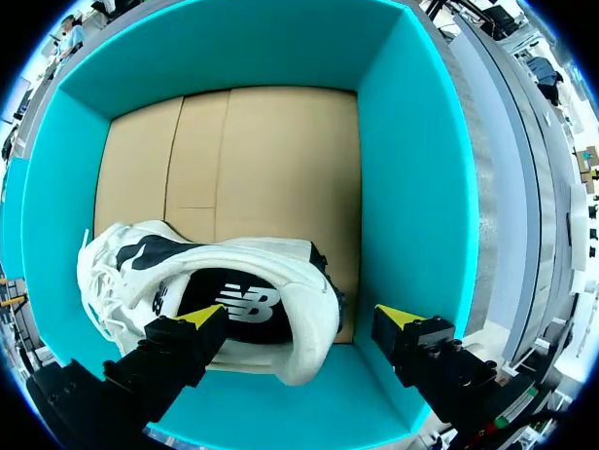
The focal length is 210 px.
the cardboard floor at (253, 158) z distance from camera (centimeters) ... 19.3
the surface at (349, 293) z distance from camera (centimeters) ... 19.4
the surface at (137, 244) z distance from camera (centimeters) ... 12.9
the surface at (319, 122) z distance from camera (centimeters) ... 19.7
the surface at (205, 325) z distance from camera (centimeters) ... 7.5
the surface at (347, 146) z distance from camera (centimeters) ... 19.8
